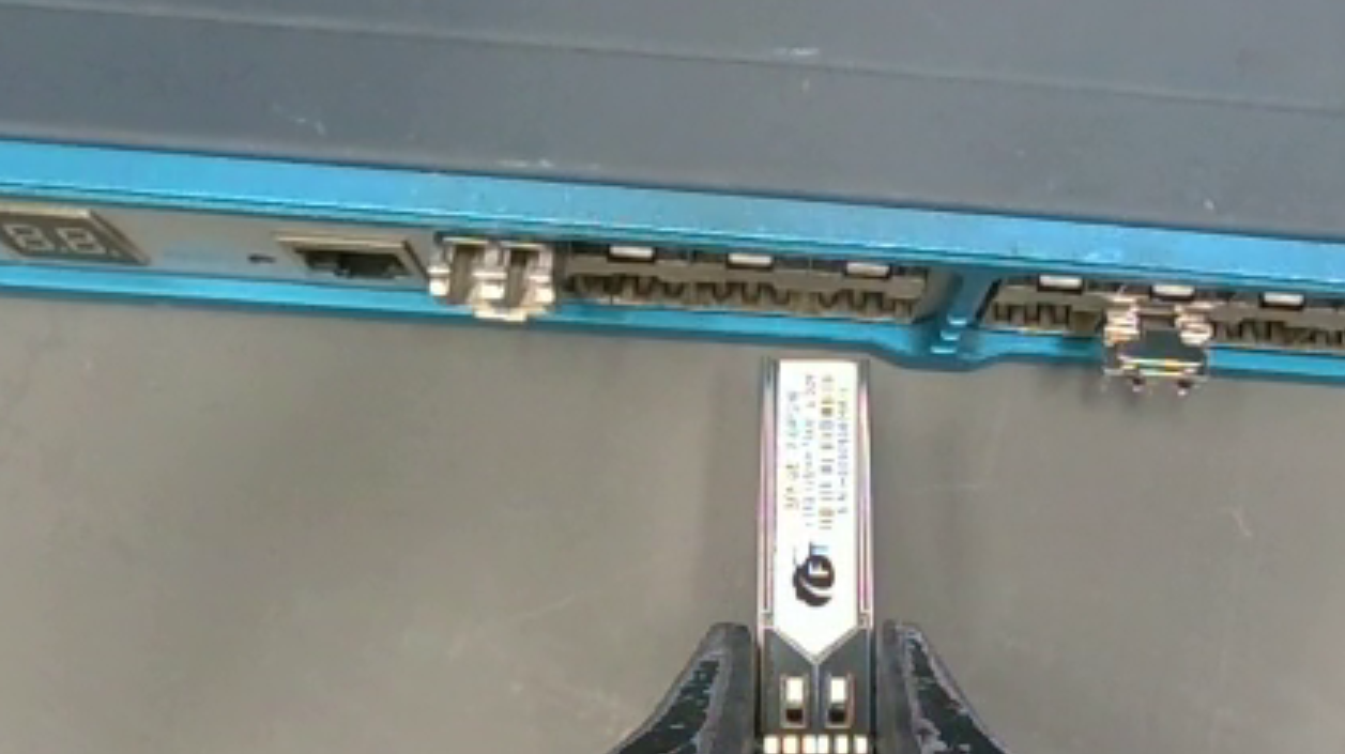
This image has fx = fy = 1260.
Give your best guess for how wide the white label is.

11 mm

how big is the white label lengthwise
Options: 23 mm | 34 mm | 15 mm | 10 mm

34 mm

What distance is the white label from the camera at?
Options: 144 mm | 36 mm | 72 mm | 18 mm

144 mm

